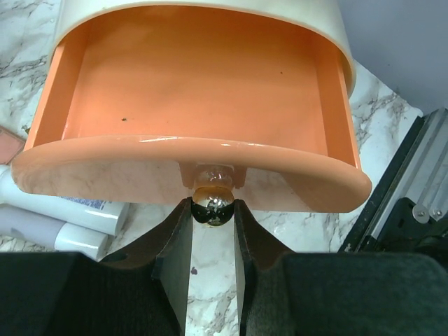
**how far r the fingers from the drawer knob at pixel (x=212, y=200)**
0.6 inches

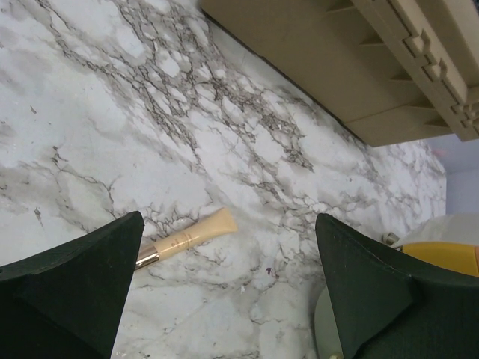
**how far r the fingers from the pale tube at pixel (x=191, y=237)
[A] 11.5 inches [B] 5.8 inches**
B

